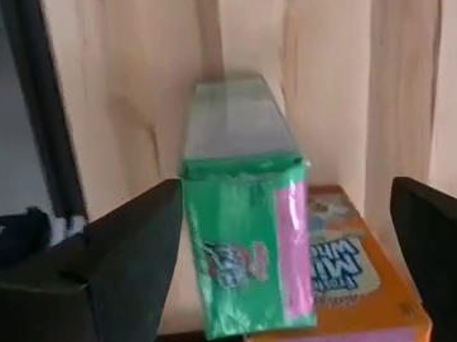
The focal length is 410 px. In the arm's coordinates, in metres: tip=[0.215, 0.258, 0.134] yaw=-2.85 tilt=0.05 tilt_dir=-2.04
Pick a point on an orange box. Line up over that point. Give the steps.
Orange box: pixel (352, 277)
Spot straight below the gripper: (282, 153)
Gap right in the image ≈ 0.038 m
Gap up in the image ≈ -0.075 m
Image right, in the arm's axes = (cos(yaw), sin(yaw)) = (cos(-2.85), sin(-2.85)) = (-0.958, -0.287)
Image up, in the arm's axes = (-sin(yaw), cos(yaw)) = (0.287, -0.958)
Move = gap right × image right + gap up × image up = 0.038 × (-0.958, -0.287) + (-0.075) × (0.287, -0.958) = (-0.058, 0.061) m
New position = tip + move = (0.215, 0.258) + (-0.058, 0.061) = (0.157, 0.319) m
Length of the move = √((-0.058)² + 0.061²) = 0.084 m
Already lined up (within 0.02 m)? 0.084 ≥ 0.02, so no
